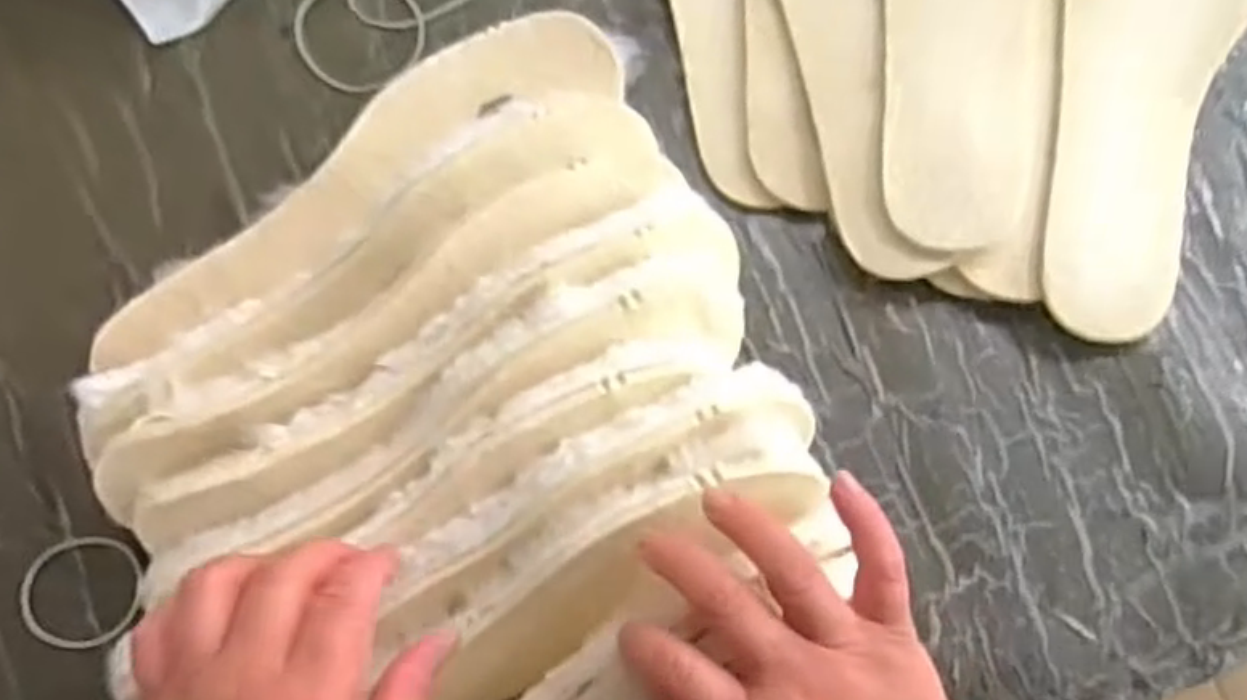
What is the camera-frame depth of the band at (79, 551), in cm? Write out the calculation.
Opposite edges: (16, 594), (142, 594)
Physical size parallel to the image plane ≈ 5.8 cm
Apparent size = 142 - 16 = 126 px
Focal length ≈ 1070 px
Distance = focal length × physical size / apparent size = 1070 × 5.8 / 126 = 49.3 cm
